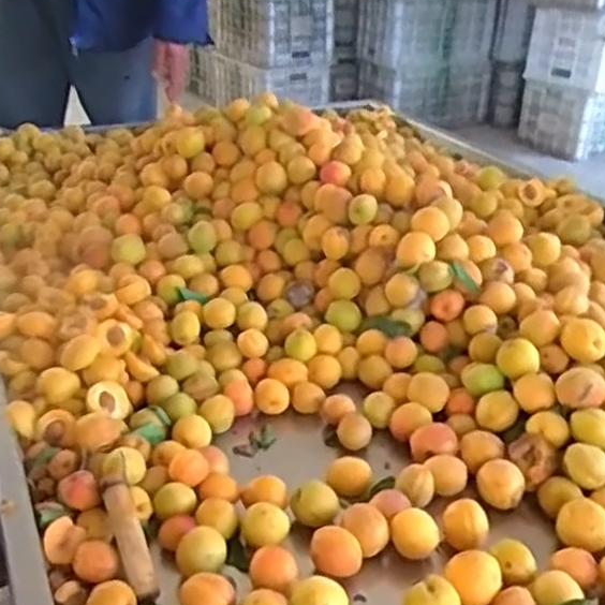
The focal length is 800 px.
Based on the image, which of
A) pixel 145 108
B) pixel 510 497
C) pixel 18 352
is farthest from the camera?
pixel 145 108

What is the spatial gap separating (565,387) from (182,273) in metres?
0.524

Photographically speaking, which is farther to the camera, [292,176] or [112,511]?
[292,176]

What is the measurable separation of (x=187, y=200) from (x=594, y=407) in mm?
665

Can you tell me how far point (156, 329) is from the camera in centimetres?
98.1

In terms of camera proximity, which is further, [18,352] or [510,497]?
[18,352]

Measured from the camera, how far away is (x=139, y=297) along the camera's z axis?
100.1 centimetres

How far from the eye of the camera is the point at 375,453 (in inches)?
33.02

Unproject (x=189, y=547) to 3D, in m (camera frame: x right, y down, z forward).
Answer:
(-0.095, 0.205, 0.655)

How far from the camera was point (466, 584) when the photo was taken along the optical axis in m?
0.635

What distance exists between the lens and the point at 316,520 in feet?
2.314

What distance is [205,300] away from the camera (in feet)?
3.323

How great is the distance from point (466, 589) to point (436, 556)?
0.070m

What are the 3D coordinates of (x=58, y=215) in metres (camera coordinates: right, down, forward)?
(-0.380, -0.135, 1.230)

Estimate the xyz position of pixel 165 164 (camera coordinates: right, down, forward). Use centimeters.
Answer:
(-21.9, -21.7, 127.1)

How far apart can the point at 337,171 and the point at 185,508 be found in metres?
0.581

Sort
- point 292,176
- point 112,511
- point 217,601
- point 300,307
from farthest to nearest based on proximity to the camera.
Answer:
1. point 292,176
2. point 300,307
3. point 112,511
4. point 217,601

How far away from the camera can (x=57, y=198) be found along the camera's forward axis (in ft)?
4.408

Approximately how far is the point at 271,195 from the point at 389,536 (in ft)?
2.030

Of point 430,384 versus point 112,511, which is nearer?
point 112,511

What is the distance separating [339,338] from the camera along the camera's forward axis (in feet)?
3.172

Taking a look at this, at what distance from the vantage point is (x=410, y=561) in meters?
0.693

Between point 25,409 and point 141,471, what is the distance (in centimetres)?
14.5
